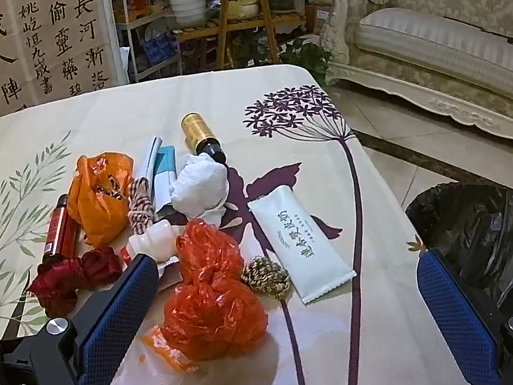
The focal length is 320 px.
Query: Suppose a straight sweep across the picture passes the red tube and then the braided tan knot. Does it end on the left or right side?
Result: Right.
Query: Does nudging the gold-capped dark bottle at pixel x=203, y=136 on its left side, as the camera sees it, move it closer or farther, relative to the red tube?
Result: Farther.
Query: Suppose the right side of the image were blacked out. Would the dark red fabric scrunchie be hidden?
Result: No.
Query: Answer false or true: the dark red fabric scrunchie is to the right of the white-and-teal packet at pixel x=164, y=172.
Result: False.
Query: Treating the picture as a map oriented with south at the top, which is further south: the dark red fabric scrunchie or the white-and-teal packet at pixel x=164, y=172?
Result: The white-and-teal packet.
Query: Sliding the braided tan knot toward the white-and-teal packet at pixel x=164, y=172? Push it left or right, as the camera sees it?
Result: Left.
